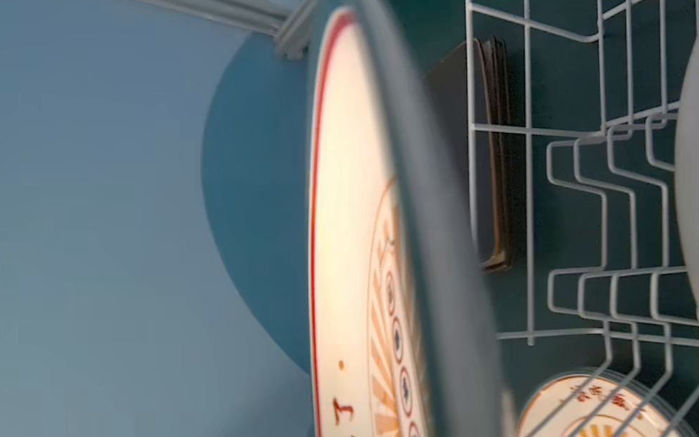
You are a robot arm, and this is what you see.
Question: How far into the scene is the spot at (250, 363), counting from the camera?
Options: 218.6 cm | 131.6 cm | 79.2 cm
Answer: 79.2 cm

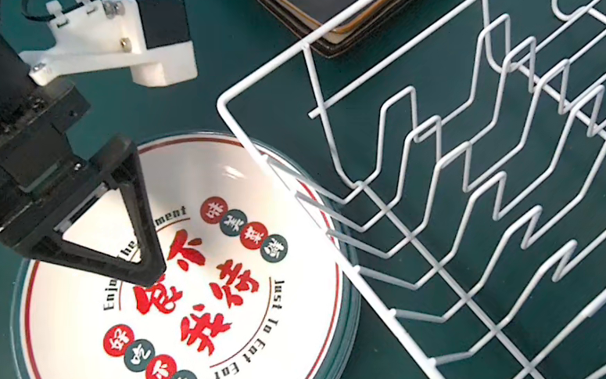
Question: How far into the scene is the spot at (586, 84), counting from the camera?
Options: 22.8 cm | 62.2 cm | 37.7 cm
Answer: 37.7 cm

